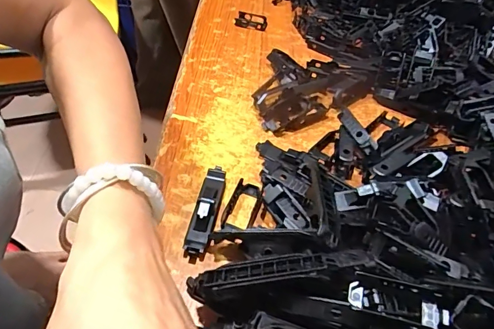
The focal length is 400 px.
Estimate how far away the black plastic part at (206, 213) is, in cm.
31.5
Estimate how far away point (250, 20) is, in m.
0.51
